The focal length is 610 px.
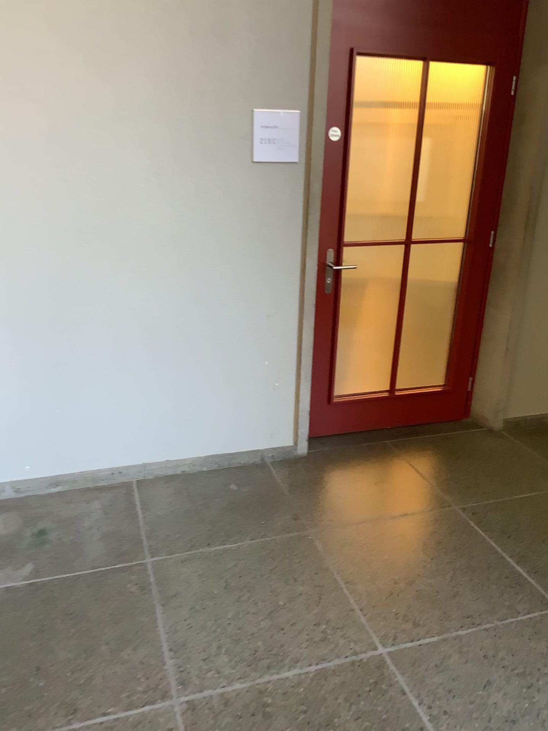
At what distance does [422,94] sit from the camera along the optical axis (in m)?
2.95

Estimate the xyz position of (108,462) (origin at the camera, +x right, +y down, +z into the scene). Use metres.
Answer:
(-0.80, 0.51, 2.94)

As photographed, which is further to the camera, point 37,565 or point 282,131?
point 282,131

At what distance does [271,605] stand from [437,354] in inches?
74.7

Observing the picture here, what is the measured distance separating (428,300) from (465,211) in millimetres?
513

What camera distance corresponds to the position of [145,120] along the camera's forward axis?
8.15ft

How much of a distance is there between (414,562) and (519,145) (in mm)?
2164

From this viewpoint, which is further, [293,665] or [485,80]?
[485,80]

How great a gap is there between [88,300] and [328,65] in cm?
147

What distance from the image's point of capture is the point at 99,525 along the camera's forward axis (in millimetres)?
2611

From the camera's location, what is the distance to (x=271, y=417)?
315 centimetres

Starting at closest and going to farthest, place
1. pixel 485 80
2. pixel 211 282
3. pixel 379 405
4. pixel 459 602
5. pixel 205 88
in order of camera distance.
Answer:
pixel 459 602 < pixel 205 88 < pixel 211 282 < pixel 485 80 < pixel 379 405

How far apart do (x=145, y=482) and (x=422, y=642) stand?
4.85 feet

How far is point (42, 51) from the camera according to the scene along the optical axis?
7.54ft

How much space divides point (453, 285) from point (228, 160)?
153 centimetres

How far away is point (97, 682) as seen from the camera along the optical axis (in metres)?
1.86

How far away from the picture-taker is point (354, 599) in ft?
7.30

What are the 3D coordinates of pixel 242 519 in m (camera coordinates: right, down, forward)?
(-0.13, 0.72, 2.68)

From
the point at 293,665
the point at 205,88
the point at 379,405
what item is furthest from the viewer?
the point at 379,405

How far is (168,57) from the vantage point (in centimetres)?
243

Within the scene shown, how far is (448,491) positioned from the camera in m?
2.94

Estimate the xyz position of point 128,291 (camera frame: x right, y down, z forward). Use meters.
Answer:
(-0.64, -0.29, 2.70)
